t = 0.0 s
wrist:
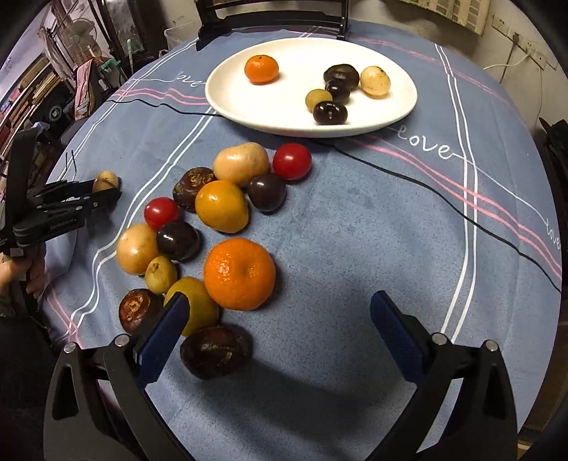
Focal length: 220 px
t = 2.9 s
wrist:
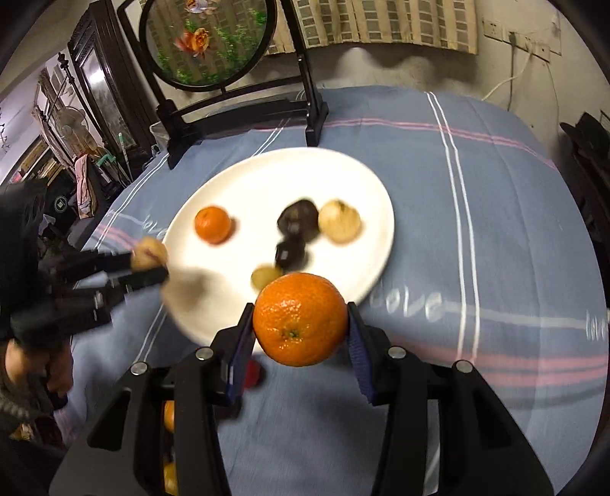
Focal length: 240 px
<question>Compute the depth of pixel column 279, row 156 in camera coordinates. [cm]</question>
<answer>29.7 cm</answer>
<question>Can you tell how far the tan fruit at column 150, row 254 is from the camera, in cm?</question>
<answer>16.1 cm</answer>
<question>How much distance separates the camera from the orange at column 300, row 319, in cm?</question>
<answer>9.3 cm</answer>
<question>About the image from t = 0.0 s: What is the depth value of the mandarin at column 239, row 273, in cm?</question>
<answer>12.0 cm</answer>
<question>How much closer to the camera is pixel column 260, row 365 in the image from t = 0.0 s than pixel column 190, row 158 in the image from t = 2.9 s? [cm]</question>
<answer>31.4 cm</answer>
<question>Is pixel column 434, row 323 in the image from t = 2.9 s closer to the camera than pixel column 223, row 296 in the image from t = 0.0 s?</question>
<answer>No</answer>
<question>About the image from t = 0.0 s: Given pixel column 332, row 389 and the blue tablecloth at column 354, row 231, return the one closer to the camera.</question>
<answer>Pixel column 332, row 389</answer>
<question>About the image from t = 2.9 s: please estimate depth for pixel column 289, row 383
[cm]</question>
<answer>16.4 cm</answer>
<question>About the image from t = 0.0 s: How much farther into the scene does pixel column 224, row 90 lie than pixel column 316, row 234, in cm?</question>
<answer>6.6 cm</answer>
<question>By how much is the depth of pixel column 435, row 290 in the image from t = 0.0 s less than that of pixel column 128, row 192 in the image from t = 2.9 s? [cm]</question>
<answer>30.6 cm</answer>
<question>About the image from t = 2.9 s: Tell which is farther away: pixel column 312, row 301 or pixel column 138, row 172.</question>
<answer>Pixel column 138, row 172</answer>
